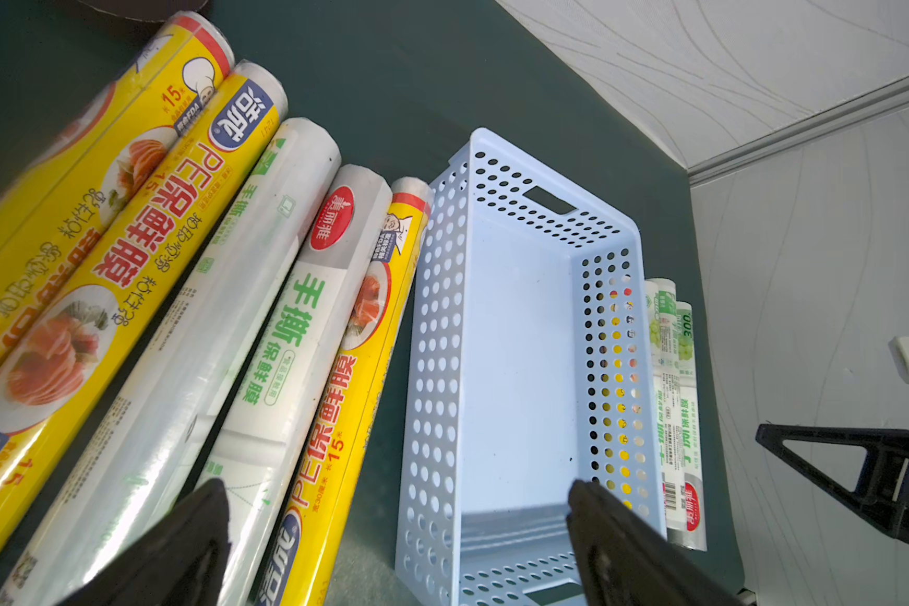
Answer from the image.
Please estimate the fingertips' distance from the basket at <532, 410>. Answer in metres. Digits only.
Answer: 0.32
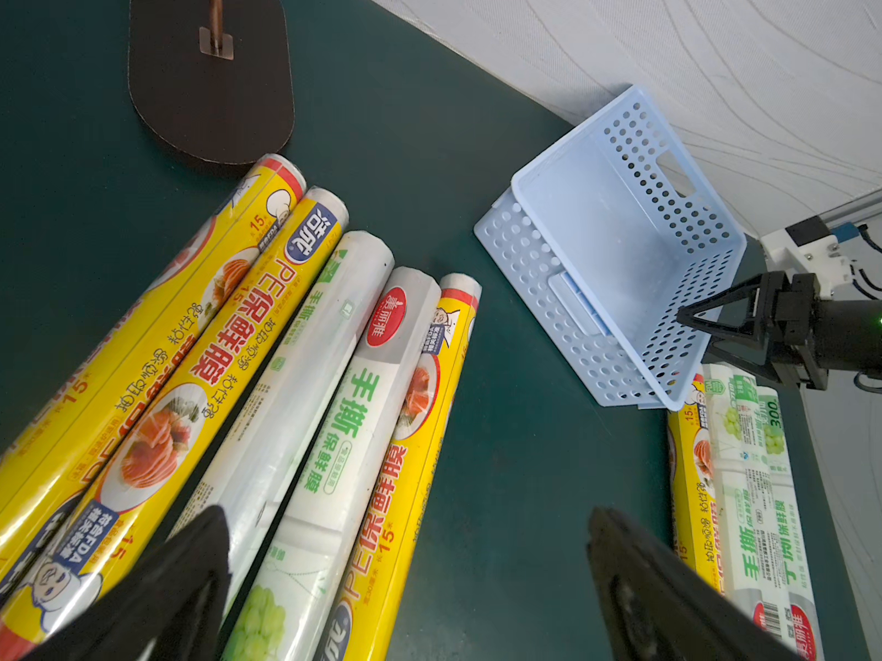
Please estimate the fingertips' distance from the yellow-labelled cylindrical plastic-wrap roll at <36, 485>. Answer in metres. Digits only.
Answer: 0.21
